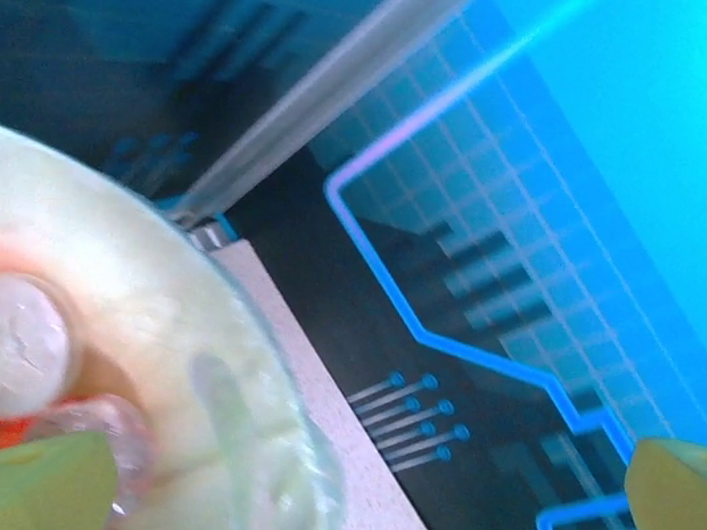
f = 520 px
Query: Distance from camera: which is greater, pixel (364, 422) or the bin located at (248, 432)? Reply in plain English.
Result: Pixel (364, 422) lies farther out.
Query: quick q: pixel (185, 215) under 38 inches from the cam?
Result: yep
Query: Find the distance between pixel (659, 436) and the camera. Reply in plain English.
Result: Its depth is about 20.6 inches.
Query: Tell me if pixel (154, 420) is beyond 17 inches from the camera.
Result: nope
Query: Which has more distance from the camera: pixel (442, 435) or pixel (11, 107)? Reply in plain English.
Result: Farther: pixel (442, 435)
Query: Work out how far pixel (430, 526) is from the camera's viewpoint. Reply in plain English.
Result: Depth: 27.1 inches.
